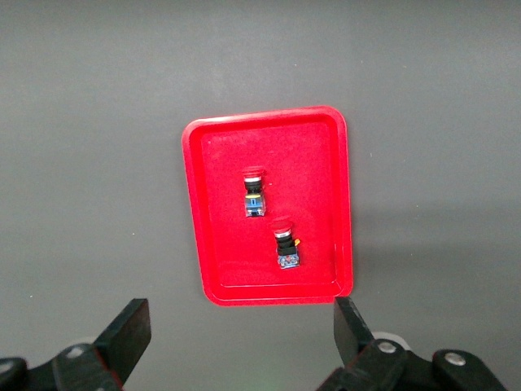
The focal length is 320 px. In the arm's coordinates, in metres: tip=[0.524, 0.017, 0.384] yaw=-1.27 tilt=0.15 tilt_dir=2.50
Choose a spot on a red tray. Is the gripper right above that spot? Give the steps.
Red tray: at (195, 211)
Where the gripper would land: (284, 195)
Error right in the picture ~ -0.153 m
Error up in the picture ~ -0.026 m
Picture right, in the arm's axes = (cos(yaw), sin(yaw)) = (cos(-1.27), sin(-1.27)) = (0.296, -0.955)
Picture up, in the arm's axes = (-sin(yaw), cos(yaw)) = (0.955, 0.296)
Move = error right * picture right + error up * picture up = -0.153 * (0.296, -0.955) + (-0.026) * (0.955, 0.296) = (-0.070, 0.138) m
Target = tip + move = (0.524, 0.017) + (-0.070, 0.138) = (0.454, 0.155) m
Distance to move = sqrt((-0.070)**2 + 0.138**2) = 0.155 m
Lined up (within 0.02 m)? 0.155 >= 0.02, so no
